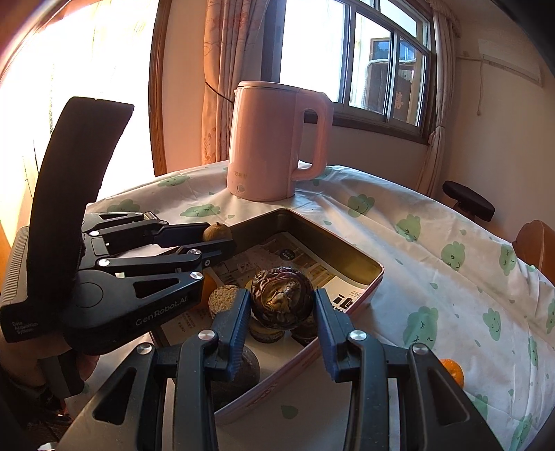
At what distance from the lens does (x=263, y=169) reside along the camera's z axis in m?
0.353

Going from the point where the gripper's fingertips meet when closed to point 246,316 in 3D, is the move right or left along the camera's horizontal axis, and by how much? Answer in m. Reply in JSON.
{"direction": "left", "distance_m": 0.017}

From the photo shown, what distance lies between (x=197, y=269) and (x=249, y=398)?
0.279 ft

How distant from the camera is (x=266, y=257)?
0.835ft

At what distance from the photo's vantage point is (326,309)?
0.095 meters

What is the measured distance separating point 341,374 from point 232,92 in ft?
3.244

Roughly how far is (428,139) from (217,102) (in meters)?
2.017

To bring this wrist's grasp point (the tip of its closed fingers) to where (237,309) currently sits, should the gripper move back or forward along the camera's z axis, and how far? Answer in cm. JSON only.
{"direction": "back", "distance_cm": 3.5}

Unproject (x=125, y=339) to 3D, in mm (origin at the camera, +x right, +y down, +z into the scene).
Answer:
(-67, 43, 67)

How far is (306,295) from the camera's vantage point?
108 millimetres

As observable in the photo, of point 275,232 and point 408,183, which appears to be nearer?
point 275,232

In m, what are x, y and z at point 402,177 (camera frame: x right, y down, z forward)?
(1.164, -0.586, 1.728)

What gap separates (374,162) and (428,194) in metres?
0.896

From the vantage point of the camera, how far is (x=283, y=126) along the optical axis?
31.5 cm

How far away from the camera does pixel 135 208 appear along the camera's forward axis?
1.021 ft

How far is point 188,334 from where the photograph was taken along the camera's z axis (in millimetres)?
161

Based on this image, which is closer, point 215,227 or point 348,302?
point 215,227

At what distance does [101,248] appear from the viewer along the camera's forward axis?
3.64 inches

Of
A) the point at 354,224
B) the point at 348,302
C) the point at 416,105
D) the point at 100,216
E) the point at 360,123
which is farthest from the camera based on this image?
the point at 416,105

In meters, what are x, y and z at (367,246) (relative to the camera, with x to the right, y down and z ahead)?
(0.121, 0.011, 0.277)

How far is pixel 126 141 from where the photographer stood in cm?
74.7

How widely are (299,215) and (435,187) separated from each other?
7.516ft

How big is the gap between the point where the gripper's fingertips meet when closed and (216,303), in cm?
6.4

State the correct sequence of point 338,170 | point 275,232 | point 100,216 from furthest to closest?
point 338,170 → point 275,232 → point 100,216

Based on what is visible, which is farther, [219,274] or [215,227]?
[219,274]

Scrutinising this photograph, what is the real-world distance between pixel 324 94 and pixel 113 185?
3.484 ft

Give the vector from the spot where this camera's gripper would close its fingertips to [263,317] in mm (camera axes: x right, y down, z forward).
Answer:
(-9, 4, -24)
